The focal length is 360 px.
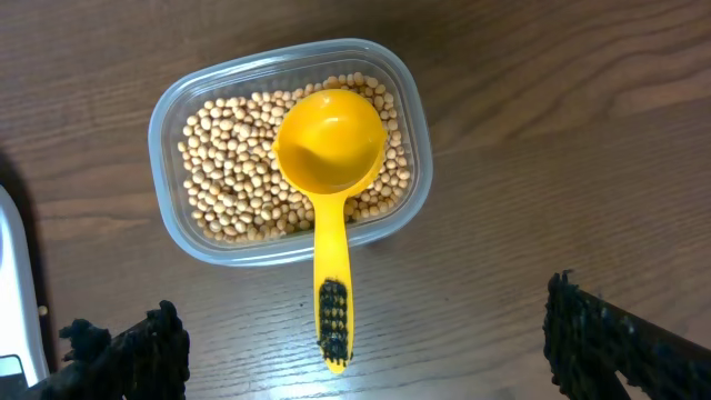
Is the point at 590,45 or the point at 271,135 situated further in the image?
the point at 590,45

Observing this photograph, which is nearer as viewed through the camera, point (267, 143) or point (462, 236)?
point (267, 143)

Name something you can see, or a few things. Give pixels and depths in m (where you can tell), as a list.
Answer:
- yellow scoop (330, 138): 0.222 m
- clear plastic tub (168, 146)

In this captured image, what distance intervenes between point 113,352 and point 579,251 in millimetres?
297

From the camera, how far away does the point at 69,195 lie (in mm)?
287

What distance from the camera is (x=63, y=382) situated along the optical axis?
61 mm

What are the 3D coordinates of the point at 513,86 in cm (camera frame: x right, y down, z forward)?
(12.4, -8.6, 27.6)

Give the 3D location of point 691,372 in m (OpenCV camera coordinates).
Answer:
(0.050, 0.026, 0.052)

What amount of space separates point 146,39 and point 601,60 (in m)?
0.358

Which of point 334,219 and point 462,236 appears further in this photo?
point 462,236

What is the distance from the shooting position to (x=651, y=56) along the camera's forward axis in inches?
10.73

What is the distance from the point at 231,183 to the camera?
8.87 inches

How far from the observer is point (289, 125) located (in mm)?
220

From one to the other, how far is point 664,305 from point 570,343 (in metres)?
0.273

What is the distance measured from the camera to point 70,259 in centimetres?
28.6

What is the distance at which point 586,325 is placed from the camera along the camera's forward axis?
0.245 feet

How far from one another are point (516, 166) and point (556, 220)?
51 millimetres

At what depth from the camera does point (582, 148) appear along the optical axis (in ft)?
0.894
